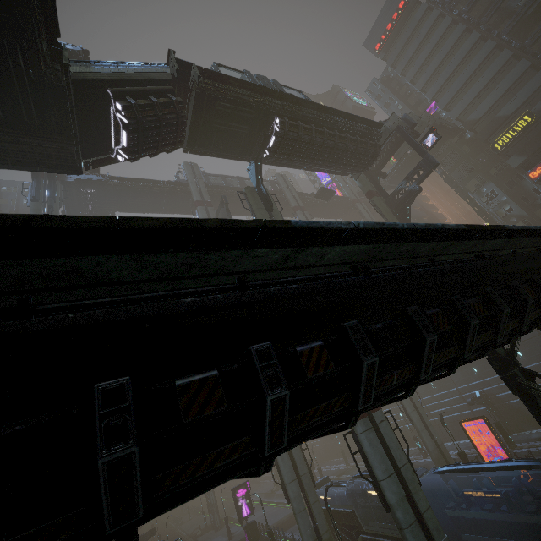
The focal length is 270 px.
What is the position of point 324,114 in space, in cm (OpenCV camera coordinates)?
(441, -1280, 2220)

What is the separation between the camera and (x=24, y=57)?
11016 millimetres

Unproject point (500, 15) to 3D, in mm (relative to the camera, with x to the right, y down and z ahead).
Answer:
(33089, -36745, 39000)

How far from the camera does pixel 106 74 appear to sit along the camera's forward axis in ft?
44.7

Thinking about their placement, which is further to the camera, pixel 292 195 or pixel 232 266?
pixel 292 195

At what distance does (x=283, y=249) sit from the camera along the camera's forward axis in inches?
125

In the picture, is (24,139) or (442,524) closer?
(24,139)

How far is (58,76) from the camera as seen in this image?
11.9 m

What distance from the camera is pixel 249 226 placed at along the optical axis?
252cm

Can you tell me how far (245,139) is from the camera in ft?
68.9

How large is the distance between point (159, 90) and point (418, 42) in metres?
52.3

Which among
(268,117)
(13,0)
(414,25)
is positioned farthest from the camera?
(414,25)

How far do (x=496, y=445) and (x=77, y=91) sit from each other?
47346 mm

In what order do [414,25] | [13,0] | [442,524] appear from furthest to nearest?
[414,25] → [442,524] → [13,0]

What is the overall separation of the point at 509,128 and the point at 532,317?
44719mm

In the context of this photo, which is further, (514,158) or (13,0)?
(514,158)

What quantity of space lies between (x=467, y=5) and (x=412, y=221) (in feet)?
108

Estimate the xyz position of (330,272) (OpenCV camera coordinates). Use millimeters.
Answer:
(968, 34, 4332)

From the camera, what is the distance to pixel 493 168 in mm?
41094

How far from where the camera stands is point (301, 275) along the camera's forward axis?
13.2ft

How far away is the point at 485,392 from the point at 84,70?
47.6m

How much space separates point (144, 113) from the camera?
47.4 feet

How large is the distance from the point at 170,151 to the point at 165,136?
5.51 ft
